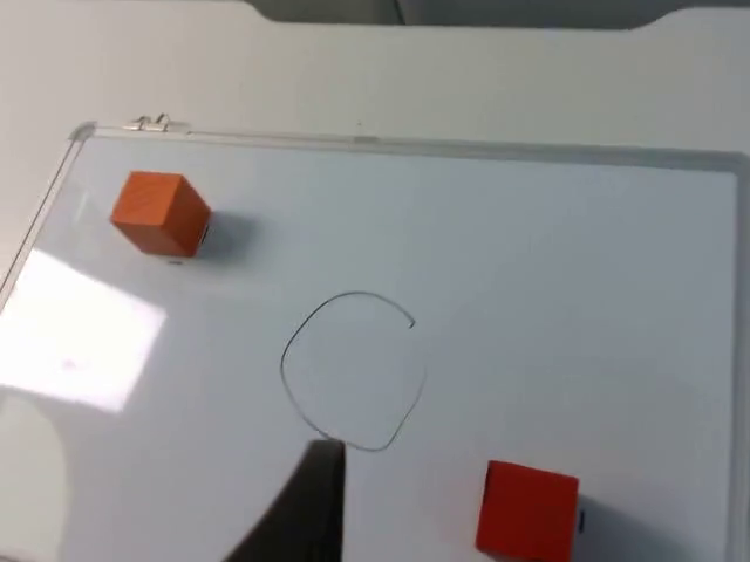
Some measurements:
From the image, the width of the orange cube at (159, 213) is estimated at 7.0 cm.
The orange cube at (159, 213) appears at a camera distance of 55.2 cm.
